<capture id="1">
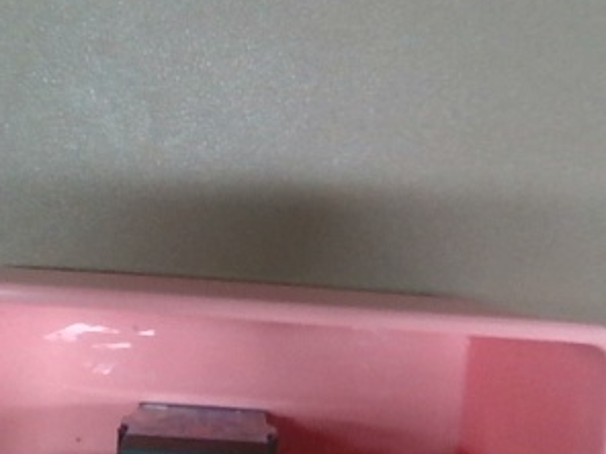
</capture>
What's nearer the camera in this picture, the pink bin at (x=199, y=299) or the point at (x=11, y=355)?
pink bin at (x=199, y=299)
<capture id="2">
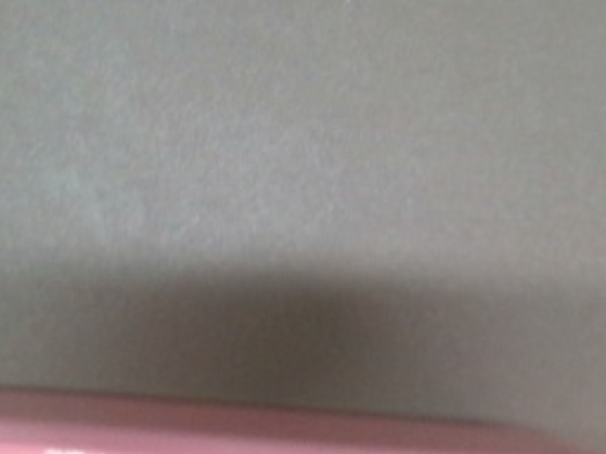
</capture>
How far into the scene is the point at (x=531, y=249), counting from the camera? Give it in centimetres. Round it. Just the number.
20
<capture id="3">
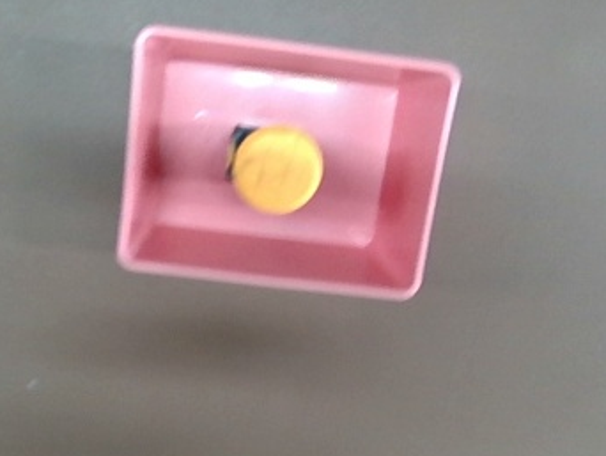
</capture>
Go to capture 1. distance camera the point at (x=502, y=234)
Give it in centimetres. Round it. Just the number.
21
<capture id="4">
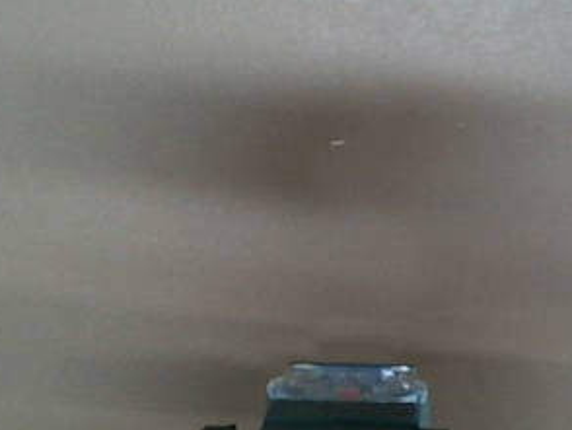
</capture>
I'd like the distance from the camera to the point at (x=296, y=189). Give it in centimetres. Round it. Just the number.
21
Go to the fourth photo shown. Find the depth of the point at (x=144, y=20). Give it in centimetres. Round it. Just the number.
20
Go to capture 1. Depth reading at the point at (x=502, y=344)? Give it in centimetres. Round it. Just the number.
19
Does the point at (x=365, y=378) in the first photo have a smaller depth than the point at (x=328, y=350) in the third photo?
yes
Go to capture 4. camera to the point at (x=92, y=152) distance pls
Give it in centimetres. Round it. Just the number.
21
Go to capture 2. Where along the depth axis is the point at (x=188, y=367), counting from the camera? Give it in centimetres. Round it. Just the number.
19
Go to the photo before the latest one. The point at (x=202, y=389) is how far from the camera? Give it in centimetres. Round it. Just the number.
40
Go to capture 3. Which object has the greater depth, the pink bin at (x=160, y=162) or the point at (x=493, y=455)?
point at (x=493, y=455)
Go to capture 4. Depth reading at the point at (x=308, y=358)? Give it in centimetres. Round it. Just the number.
22
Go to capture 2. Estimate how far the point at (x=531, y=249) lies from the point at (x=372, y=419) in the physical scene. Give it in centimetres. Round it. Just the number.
5
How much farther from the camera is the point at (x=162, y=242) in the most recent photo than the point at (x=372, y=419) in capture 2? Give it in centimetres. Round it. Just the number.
3
